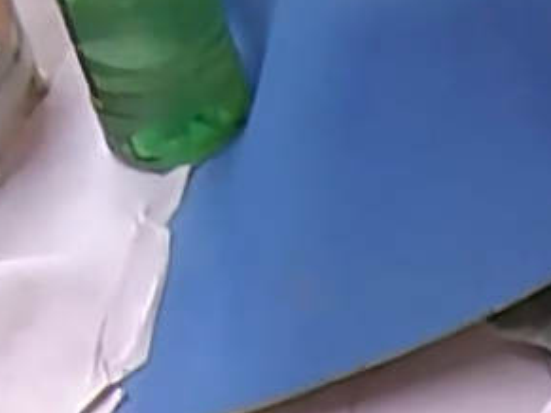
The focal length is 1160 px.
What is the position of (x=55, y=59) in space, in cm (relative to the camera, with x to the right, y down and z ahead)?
(-27.3, -18.5, 149.9)

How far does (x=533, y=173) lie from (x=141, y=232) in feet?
1.514

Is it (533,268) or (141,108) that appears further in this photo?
(533,268)

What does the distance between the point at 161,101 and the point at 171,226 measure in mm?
157

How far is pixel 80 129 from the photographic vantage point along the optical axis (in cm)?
137.7

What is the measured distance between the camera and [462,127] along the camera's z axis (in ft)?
4.163

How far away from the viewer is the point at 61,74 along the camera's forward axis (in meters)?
1.469

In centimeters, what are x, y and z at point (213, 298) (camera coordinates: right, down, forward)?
(-6.0, 9.0, 118.4)

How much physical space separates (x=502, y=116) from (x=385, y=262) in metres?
0.229

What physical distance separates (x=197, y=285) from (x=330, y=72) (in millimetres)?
269

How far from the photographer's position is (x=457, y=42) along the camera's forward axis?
3.922 ft

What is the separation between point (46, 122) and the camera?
4.529 ft

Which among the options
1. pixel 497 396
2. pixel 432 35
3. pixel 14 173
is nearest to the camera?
pixel 497 396

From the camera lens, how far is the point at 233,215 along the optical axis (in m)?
1.248

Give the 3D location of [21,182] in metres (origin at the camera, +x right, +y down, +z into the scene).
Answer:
(-0.271, -0.027, 1.306)

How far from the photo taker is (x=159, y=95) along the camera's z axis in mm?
1244

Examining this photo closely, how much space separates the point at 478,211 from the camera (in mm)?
1341

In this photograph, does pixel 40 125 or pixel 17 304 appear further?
pixel 40 125

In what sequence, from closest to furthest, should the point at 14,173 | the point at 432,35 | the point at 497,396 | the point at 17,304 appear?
the point at 497,396, the point at 17,304, the point at 432,35, the point at 14,173

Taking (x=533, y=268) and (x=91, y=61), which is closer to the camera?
(x=91, y=61)

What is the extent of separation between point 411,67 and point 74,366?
0.467 meters

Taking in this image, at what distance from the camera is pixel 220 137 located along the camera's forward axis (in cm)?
128.0

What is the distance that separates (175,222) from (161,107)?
14.9 centimetres
